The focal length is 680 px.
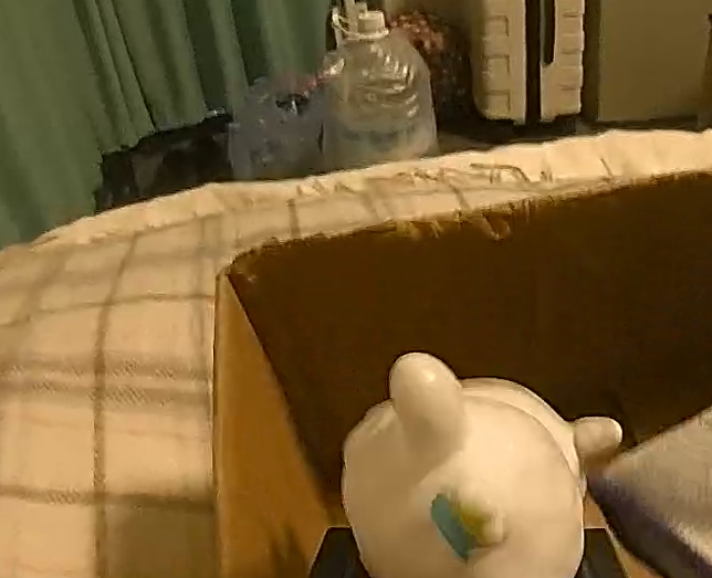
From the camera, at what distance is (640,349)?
22.1 centimetres

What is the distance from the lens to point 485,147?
1790 millimetres

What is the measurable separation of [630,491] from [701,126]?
1.705 metres

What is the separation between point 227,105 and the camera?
213.0cm

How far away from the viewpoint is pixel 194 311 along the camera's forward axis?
28.5cm

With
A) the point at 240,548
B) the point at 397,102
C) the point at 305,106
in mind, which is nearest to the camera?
the point at 240,548

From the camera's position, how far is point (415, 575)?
0.088m

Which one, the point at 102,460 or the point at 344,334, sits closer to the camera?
the point at 344,334

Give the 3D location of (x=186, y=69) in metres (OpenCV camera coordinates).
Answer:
(-0.555, -0.706, 2.059)

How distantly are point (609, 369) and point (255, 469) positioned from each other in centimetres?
13.4

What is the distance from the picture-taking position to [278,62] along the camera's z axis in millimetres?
2068

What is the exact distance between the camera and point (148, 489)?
22.1 centimetres

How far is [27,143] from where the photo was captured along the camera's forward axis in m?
1.492

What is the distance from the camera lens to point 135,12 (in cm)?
192.7

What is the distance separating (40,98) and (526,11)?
124.6 cm

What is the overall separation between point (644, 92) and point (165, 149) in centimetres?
141.4

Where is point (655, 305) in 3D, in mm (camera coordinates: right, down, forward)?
(96, 4, 206)

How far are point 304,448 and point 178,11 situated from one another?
204.4 cm

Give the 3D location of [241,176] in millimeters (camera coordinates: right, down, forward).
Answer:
(-302, -296, 1750)

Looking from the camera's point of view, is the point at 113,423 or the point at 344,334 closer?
the point at 344,334

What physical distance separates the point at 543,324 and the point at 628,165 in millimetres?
366

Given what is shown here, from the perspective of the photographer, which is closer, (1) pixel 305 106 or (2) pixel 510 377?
(2) pixel 510 377

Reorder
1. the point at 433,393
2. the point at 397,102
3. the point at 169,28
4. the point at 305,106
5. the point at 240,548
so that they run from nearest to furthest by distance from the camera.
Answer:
the point at 433,393 < the point at 240,548 < the point at 397,102 < the point at 305,106 < the point at 169,28
